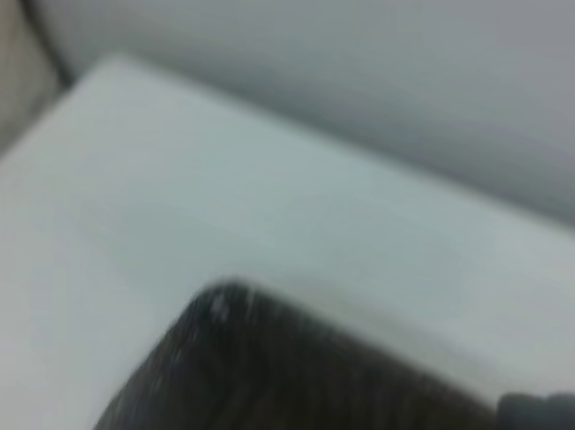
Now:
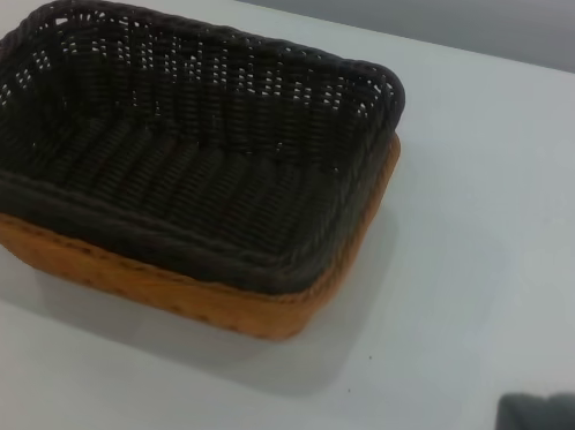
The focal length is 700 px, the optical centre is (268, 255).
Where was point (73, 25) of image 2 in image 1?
[227, 307]
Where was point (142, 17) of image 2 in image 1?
[290, 320]
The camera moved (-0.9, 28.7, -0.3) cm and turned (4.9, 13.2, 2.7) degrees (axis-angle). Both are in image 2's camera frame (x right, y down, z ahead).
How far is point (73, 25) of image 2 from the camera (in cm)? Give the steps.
In image 1: (227, 307)
Lens distortion: small
With the camera's turn undone = (227, 307) rotated by (-4.9, -13.2, -2.7) degrees = (63, 377)
Disparity in y = 377 - 25 = 352 px
Pixels from centre = 377 - 255 = 122 px
Depth = (focal length * move down - pixels from centre * move ahead) / disparity = (700 * 28.7 - 122 * (-0.3)) / 352 = (20090 - (-36.6)) / 352 = 20126.6 / 352 = 57.2 cm
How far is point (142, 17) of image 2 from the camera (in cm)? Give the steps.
In image 1: (290, 320)
Lens distortion: small
With the camera's turn undone = (290, 320) rotated by (-4.9, -13.2, -2.7) degrees = (131, 386)
Disparity in y = 386 - 17 = 369 px
Pixels from centre = 386 - 255 = 131 px
Depth = (focal length * move down - pixels from centre * move ahead) / disparity = (700 * 28.7 - 131 * (-0.3)) / 369 = (20090 - (-39.3)) / 369 = 20129.3 / 369 = 54.6 cm
